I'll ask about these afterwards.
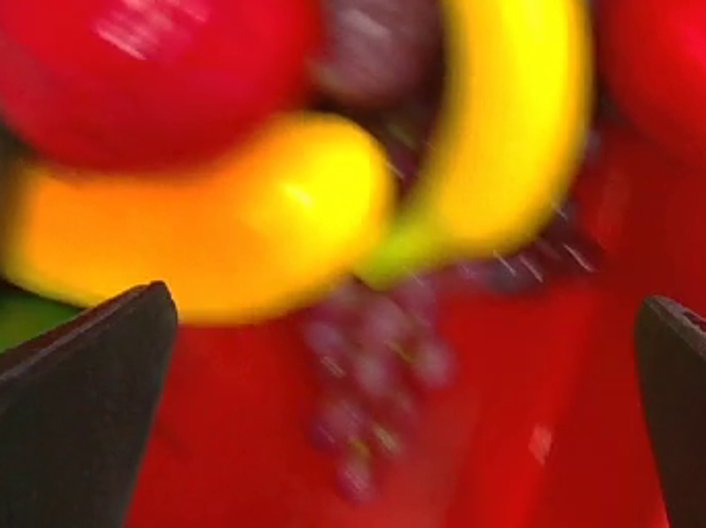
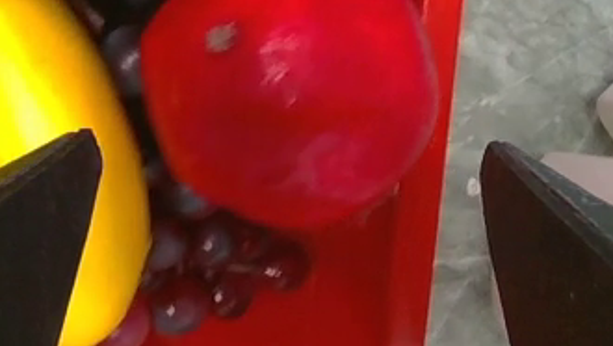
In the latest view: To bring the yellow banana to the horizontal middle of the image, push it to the right.
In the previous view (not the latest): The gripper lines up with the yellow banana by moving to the right.
